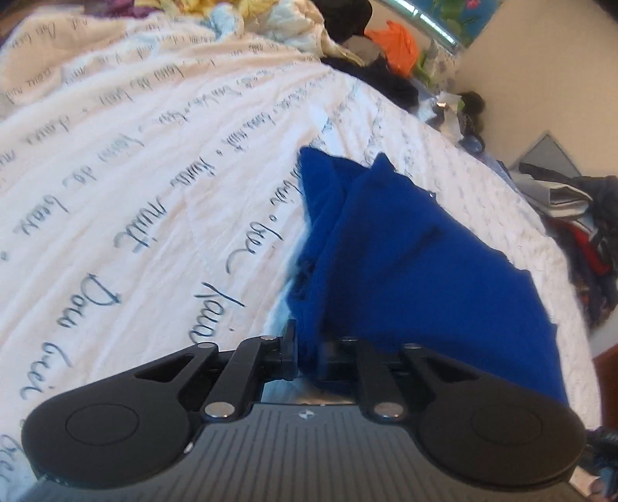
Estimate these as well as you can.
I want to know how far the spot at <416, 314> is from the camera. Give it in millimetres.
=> 208 millimetres.
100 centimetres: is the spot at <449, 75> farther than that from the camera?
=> Yes.
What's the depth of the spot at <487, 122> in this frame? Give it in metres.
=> 2.189 metres.
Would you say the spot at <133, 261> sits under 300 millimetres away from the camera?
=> Yes.
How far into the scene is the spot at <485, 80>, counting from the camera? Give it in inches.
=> 81.6 inches.
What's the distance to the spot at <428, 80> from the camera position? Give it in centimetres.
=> 184.9 centimetres.
